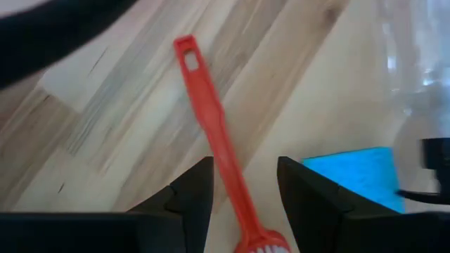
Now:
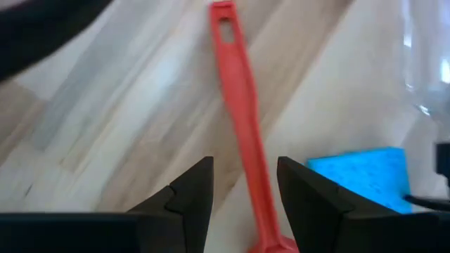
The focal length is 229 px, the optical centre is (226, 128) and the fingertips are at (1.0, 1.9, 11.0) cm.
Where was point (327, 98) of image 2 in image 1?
[317, 104]
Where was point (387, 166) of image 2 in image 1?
[377, 165]
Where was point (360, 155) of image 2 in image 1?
[350, 154]
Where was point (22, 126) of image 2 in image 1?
[60, 134]
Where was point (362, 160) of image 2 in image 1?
[352, 159]
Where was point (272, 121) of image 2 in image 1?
[266, 128]
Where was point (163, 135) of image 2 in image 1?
[173, 140]
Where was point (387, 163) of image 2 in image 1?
[377, 161]
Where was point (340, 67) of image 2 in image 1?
[328, 77]
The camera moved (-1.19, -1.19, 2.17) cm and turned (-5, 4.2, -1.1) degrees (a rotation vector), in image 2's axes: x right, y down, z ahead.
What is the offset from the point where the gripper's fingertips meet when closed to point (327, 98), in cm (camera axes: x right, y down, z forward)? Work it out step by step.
In image 1: (317, 104)
Lens distortion: small
Without the rotation = (317, 104) rotated by (5, -4.2, 1.1) degrees = (300, 86)
Parallax in x = 300 - 327 = -27 px
Pixels from centre = 300 - 226 = 74 px
Depth = (focal length · move right - pixels from centre · move ahead) / parallax = (229 · (-1.19) - 74 · 2.17) / (-27) = (-272.51 - 160.58) / (-27) = -433.09 / (-27) = 16.0 cm
Right of the camera = (x - centre x) · depth / focal length = (327 - 226) · 16.0 / 229 = 7.1 cm
Down from the camera = (y - centre y) · depth / focal length = (98 - 128) · 16.0 / 229 = -2.1 cm
Offset = (right, down, depth) - fingertips = (7.1, -2.1, 16.0) - (1.0, 1.9, 11.0) = (6.1, -4.0, 5.0) cm
If I closed now, would that point be between the fingertips? no
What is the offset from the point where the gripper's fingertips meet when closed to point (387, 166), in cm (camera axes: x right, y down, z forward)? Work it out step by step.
In image 1: (377, 165)
Lens distortion: small
Without the rotation = (377, 165) rotated by (5, -4.2, 1.1) degrees = (352, 146)
Parallax in x = 352 - 387 = -35 px
Pixels from centre = 352 - 226 = 126 px
Depth = (focal length · move right - pixels from centre · move ahead) / parallax = (229 · (-1.19) - 126 · 2.17) / (-35) = (-272.51 - 273.42) / (-35) = -545.93 / (-35) = 15.6 cm
Right of the camera ≈ 11.2 cm
Down from the camera ≈ 2.7 cm
Offset = (right, down, depth) - fingertips = (11.2, 2.7, 15.6) - (1.0, 1.9, 11.0) = (10.2, 0.8, 4.6) cm
If I closed now, would that point be between the fingertips? no
